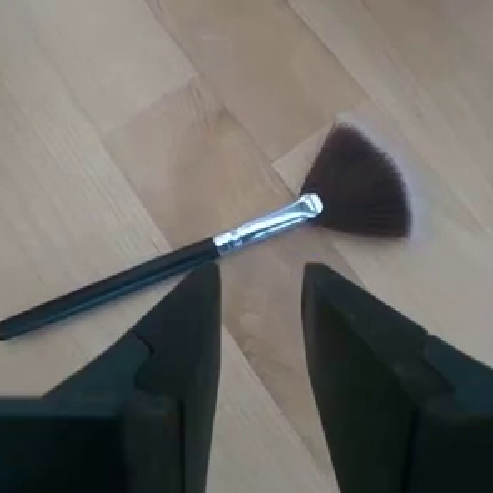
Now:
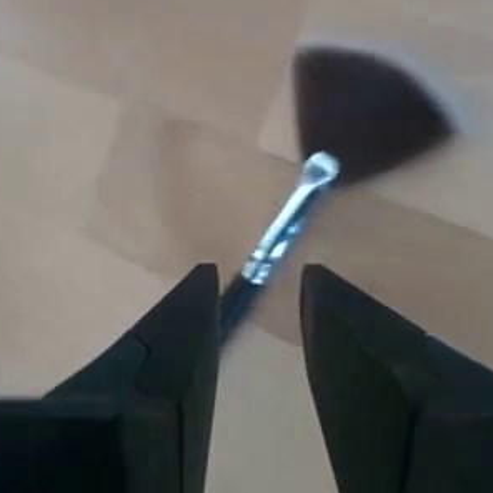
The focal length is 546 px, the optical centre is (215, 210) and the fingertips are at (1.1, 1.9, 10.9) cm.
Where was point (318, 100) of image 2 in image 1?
[333, 161]
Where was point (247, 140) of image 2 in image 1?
[268, 157]
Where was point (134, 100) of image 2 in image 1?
[205, 78]
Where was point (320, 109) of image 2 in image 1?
[331, 167]
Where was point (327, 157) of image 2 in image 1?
[318, 201]
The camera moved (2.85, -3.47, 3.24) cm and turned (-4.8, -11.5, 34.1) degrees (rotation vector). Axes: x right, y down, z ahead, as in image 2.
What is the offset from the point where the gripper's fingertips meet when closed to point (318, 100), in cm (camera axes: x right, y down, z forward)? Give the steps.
Same point in image 1: (333, 161)
Lens distortion: small
Corrected for the turn = (333, 161) rotated by (4.8, 11.5, -34.1) degrees = (384, 17)
Disparity in y = 17 - 100 = -83 px
Pixels from centre = 17 - 210 = -193 px
Depth = (focal length × move down - pixels from centre × move ahead) / disparity = (546 × (-3.47) - (-193) × 3.24) / (-83) = (-1894.62 - (-625.32)) / (-83) = -1269.3 / (-83) = 15.3 cm
Right of the camera = (x - centre x) × depth / focal length = (318 - 215) × 15.3 / 546 = 2.9 cm
Down from the camera = (y - centre y) × depth / focal length = (100 - 210) × 15.3 / 546 = -3.1 cm
Offset = (right, down, depth) - fingertips = (2.9, -3.1, 15.3) - (1.1, 1.9, 10.9) = (1.8, -5.0, 4.4) cm
Would the fingertips close on that exact spot? no
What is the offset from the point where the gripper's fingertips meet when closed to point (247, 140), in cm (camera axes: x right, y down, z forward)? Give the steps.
Same point in image 1: (268, 157)
Lens distortion: small
Corrected for the turn = (268, 157) rotated by (4.8, 11.5, -34.1) degrees = (322, 56)
Disparity in y = 56 - 140 = -84 px
Pixels from centre = 56 - 210 = -154 px
Depth = (focal length × move down - pixels from centre × move ahead) / disparity = (546 × (-3.47) - (-154) × 3.24) / (-84) = (-1894.62 - (-498.96)) / (-84) = -1395.66 / (-84) = 16.6 cm
Right of the camera = (x - centre x) × depth / focal length = (247 - 215) × 16.6 / 546 = 1.0 cm
Down from the camera = (y - centre y) × depth / focal length = (140 - 210) × 16.6 / 546 = -2.1 cm
Offset = (right, down, depth) - fingertips = (1.0, -2.1, 16.6) - (1.1, 1.9, 10.9) = (-0.1, -4.0, 5.7) cm
Would the fingertips close on that exact spot? no
